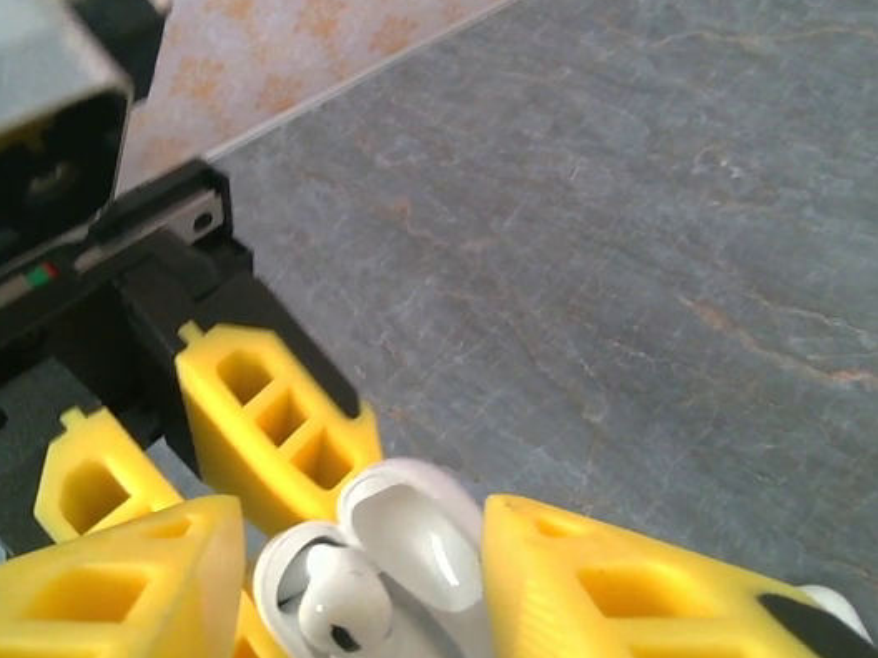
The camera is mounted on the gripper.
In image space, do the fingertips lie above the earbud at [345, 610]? yes
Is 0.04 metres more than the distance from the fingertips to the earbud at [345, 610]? yes
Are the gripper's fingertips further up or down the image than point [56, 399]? down
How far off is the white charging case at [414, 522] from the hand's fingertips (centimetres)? ~2.0 centimetres
